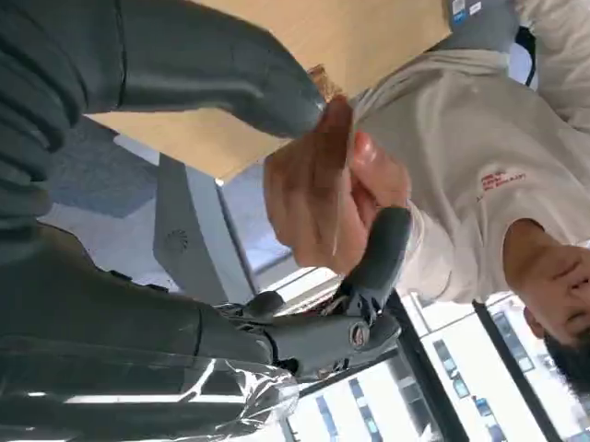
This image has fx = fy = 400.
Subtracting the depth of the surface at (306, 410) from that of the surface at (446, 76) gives -2.90 m.
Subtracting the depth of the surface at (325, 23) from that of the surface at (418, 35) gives 0.08 m.
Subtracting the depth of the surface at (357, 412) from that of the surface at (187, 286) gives -2.19 m.
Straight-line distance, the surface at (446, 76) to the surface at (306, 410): 3.59 m.
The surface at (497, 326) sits 3.17 m from the camera.
